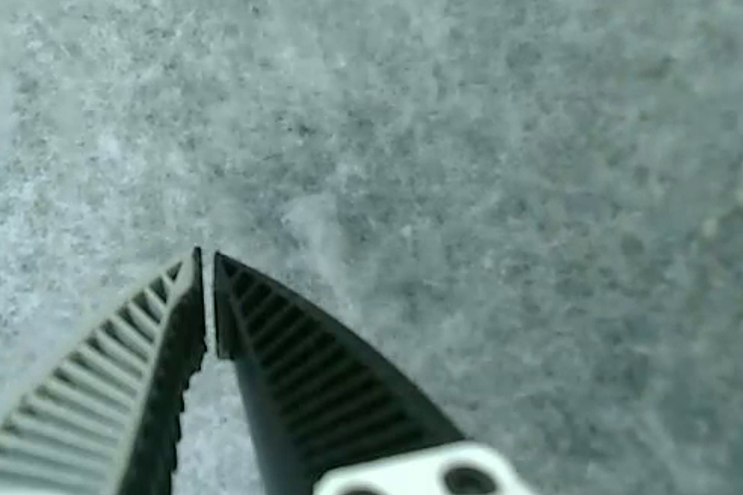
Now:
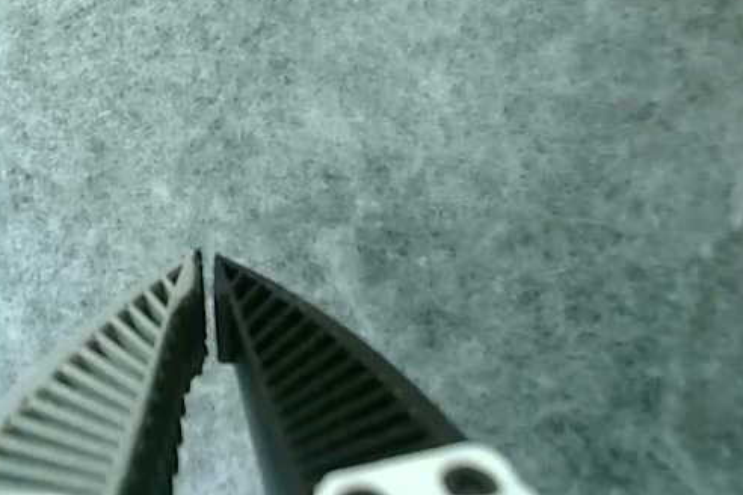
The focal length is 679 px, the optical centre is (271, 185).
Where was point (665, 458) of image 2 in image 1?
[643, 433]
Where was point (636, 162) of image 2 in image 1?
[644, 125]
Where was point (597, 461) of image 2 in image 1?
[576, 436]
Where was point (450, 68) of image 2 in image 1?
[448, 10]
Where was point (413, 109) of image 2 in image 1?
[402, 54]
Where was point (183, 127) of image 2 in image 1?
[131, 65]
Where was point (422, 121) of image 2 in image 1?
[412, 68]
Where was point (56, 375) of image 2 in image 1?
on the gripper
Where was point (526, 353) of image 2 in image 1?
[512, 329]
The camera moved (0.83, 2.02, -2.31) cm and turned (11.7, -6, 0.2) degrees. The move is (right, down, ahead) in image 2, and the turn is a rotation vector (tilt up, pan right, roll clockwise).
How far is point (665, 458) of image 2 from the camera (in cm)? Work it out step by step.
Match in image 1: (643, 433)
Lens distortion: small
Corrected for the turn = (643, 433) rotated by (-11.7, 6, -0.2) degrees = (792, 630)
Parallax in y = 630 - 458 = 172 px
Pixels from centre = 630 - 185 = 445 px
Depth = (focal length · move down - pixels from centre · move ahead) / parallax = (679 · 2.02 - 445 · (-2.31)) / 172 = (1371.58 - (-1027.95)) / 172 = 2399.53 / 172 = 14.0 cm
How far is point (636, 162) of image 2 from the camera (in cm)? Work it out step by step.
Match in image 1: (644, 125)
Lens distortion: small
Corrected for the turn = (644, 125) rotated by (-11.7, 6, -0.2) degrees = (744, 263)
Parallax in x = 744 - 636 = 108 px
Pixels from centre = 744 - 271 = 473 px
Depth = (focal length · move right - pixels from centre · move ahead) / parallax = (679 · 0.83 - 473 · (-2.31)) / 108 = (563.57 - (-1092.63)) / 108 = 1656.2 / 108 = 15.3 cm
